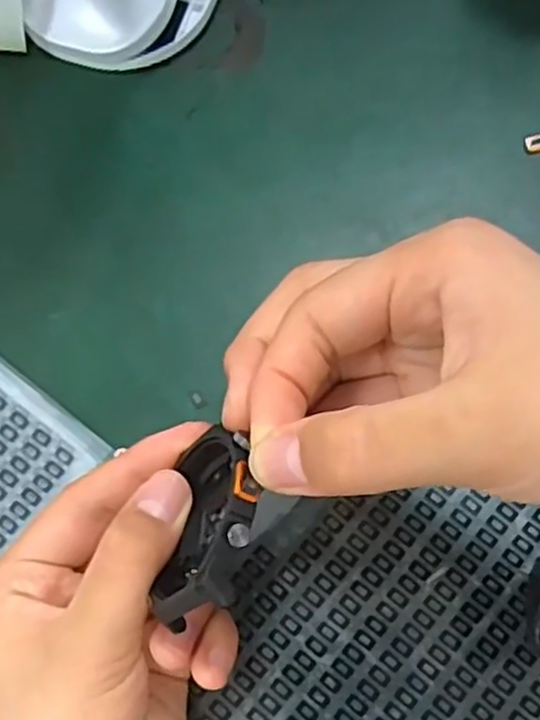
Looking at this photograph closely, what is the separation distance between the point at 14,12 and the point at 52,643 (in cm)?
26.7

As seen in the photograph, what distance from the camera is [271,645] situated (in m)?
0.244

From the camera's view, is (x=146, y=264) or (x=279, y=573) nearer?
(x=279, y=573)

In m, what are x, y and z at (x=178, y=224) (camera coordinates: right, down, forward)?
(-0.039, -0.054, 0.322)

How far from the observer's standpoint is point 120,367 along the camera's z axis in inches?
11.45

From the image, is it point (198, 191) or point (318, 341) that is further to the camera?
point (198, 191)

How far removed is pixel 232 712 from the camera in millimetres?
234

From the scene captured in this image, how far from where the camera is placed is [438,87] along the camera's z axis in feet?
1.143

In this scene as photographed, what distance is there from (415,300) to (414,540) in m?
0.118

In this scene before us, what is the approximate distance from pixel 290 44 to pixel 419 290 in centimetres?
22.5

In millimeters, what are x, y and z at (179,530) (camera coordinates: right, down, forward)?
(-25, 49, 194)

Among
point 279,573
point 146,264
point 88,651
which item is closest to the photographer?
point 88,651

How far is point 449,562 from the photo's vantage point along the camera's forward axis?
0.254 meters

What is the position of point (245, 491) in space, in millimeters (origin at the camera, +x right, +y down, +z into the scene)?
(-6, 33, 170)

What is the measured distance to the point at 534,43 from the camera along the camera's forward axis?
1.174 feet

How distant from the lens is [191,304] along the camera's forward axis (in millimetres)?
302

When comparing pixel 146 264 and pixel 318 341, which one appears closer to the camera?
pixel 318 341

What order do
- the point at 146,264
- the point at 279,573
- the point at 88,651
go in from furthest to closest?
1. the point at 146,264
2. the point at 279,573
3. the point at 88,651

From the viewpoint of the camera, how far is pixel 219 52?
359 millimetres

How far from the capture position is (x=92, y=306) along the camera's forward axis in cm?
30.6

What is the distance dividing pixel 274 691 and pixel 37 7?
305 millimetres

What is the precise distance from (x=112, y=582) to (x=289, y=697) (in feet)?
0.317

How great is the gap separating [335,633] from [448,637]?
0.137 feet
